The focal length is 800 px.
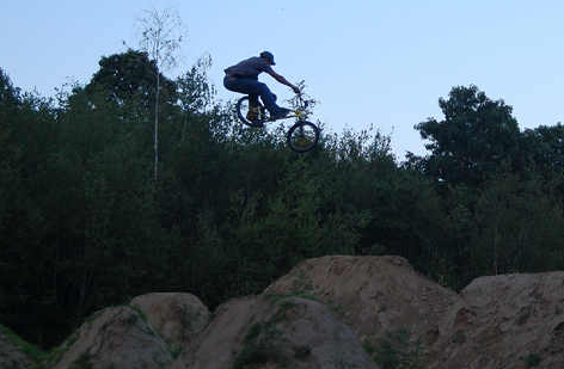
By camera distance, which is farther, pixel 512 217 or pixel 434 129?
pixel 434 129

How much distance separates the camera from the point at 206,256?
34551mm

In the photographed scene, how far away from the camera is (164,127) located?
41.8 m

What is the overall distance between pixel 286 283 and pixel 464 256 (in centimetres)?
1992

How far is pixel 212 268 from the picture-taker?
34.5 metres

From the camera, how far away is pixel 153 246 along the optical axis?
1273 inches

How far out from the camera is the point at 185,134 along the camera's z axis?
41.8 metres

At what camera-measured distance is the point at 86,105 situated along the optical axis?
41356 mm

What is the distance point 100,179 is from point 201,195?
10701 mm

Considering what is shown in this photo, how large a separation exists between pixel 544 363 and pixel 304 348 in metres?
5.52

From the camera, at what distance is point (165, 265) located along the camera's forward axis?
32.9 metres

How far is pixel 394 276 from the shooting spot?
23.2 m

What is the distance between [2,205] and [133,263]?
6.00m

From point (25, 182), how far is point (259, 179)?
43.8 ft

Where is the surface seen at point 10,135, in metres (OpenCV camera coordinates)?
(-10.77, -1.94, 31.81)

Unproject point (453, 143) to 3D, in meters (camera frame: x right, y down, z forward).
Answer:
(11.72, -2.77, 54.93)

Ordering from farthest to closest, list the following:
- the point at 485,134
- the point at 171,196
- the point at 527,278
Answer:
1. the point at 485,134
2. the point at 171,196
3. the point at 527,278

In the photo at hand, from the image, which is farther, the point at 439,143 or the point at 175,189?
the point at 439,143

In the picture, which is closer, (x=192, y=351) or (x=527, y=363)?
(x=192, y=351)

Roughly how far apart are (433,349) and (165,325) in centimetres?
847

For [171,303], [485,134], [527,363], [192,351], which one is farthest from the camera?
[485,134]

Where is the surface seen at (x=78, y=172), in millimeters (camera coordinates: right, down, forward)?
(-7890, -462, 31091)

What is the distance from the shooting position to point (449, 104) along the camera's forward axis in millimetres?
56098
